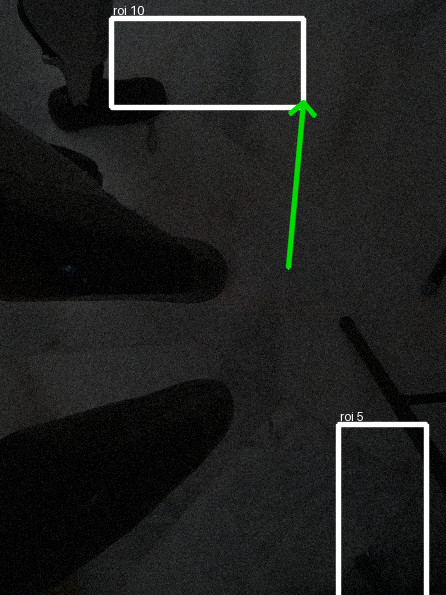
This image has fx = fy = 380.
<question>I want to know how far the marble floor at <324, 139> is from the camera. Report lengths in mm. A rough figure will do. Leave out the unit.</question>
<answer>658</answer>
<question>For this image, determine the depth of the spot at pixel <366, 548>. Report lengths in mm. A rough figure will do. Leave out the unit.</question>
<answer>677</answer>
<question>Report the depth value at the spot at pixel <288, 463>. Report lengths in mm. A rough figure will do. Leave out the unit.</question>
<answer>668</answer>
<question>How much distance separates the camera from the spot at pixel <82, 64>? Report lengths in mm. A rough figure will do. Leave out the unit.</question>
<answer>484</answer>
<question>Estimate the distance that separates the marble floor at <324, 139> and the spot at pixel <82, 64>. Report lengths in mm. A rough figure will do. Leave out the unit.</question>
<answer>398</answer>
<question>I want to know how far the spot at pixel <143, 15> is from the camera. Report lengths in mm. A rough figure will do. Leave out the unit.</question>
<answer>644</answer>
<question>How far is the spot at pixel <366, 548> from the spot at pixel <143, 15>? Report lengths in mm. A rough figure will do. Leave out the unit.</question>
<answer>1017</answer>
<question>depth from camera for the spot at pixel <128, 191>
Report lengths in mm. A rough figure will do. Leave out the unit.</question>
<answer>639</answer>
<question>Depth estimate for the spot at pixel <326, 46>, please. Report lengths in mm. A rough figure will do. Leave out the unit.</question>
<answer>657</answer>
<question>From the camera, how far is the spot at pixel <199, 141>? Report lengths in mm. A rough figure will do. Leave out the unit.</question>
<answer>647</answer>
